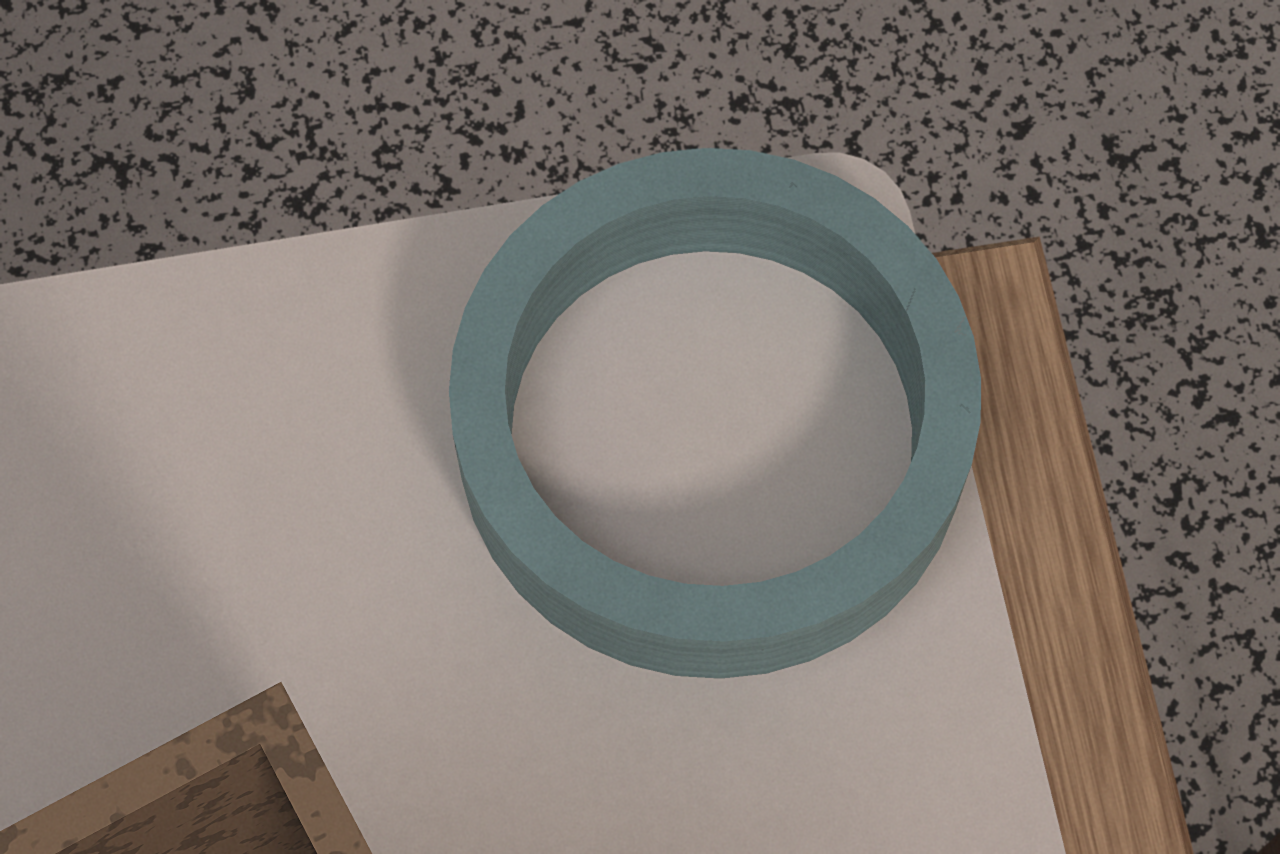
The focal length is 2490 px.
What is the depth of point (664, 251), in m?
0.484
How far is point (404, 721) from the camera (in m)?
0.453
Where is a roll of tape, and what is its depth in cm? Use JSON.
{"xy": [724, 220], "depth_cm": 47.3}
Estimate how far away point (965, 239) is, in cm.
149.8
